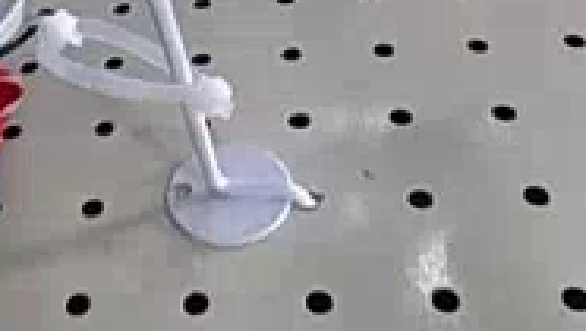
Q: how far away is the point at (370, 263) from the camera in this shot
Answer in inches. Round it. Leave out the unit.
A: 7
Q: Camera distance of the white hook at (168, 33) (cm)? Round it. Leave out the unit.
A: 13
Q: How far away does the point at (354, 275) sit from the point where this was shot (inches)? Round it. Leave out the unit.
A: 7
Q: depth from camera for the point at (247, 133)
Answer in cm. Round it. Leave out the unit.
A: 20
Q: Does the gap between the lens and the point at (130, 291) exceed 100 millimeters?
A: Yep.
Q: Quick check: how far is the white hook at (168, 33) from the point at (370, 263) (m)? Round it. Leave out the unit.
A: 0.08
